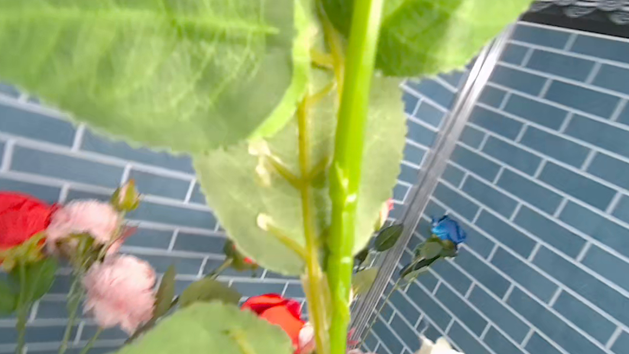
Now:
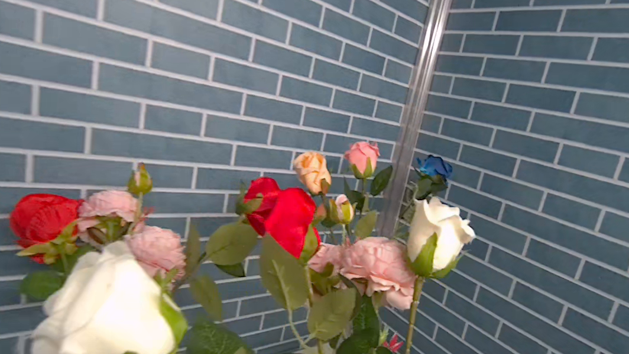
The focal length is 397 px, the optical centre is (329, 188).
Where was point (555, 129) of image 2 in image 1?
[586, 224]
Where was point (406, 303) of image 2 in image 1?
out of view
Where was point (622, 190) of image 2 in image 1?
out of view
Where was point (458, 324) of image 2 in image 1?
out of view
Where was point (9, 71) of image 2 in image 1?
hidden
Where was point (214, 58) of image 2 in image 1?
hidden
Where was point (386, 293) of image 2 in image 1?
out of view
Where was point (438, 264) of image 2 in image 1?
out of view
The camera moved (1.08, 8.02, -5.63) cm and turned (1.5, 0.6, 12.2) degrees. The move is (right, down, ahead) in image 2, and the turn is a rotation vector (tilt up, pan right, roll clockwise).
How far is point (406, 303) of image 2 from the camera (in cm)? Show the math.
Match in image 1: out of view, so can't triangulate
Estimated depth ≈ 33.9 cm
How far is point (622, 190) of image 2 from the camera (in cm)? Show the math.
Match in image 1: out of view, so can't triangulate
Estimated depth ≈ 61.9 cm
